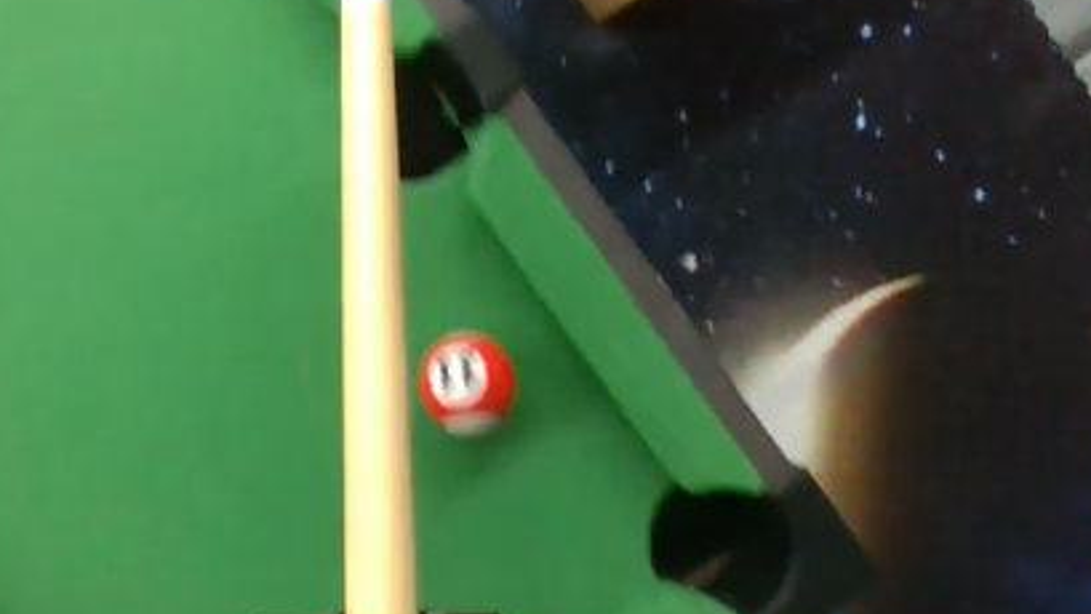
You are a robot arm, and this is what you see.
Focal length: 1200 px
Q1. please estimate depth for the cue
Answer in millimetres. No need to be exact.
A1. The camera is 163 mm from the cue.

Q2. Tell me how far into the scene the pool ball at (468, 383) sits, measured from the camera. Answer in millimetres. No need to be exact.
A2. Roughly 319 mm from the viewpoint.

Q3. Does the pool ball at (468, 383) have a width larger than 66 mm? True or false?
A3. False

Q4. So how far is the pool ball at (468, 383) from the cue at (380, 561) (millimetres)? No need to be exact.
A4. I'd say 158 mm.

